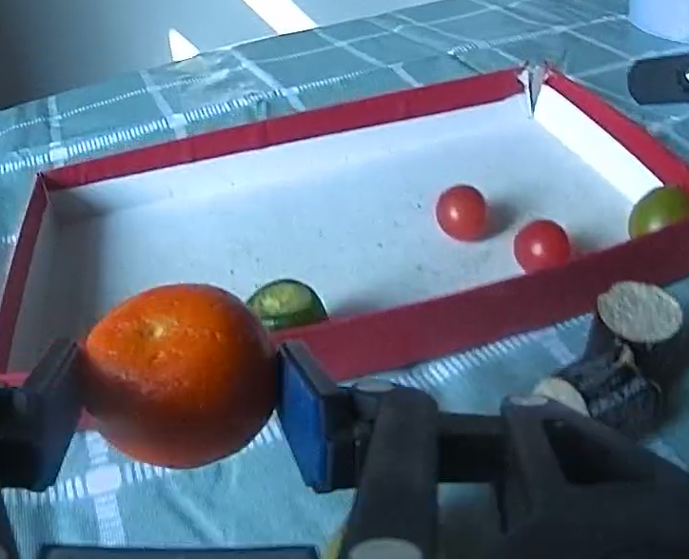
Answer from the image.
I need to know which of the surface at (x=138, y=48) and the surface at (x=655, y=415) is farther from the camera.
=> It would be the surface at (x=138, y=48).
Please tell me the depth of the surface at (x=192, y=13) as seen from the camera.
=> Depth: 111 centimetres.
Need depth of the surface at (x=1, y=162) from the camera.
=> The depth is 48 centimetres.
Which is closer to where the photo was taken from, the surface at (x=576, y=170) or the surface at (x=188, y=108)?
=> The surface at (x=576, y=170), it seems.
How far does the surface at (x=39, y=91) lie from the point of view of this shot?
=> Maybe 114 centimetres.
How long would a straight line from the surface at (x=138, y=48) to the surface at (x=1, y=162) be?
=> Best guess: 72 centimetres.
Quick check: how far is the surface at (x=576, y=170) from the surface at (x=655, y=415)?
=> 20 centimetres or so.
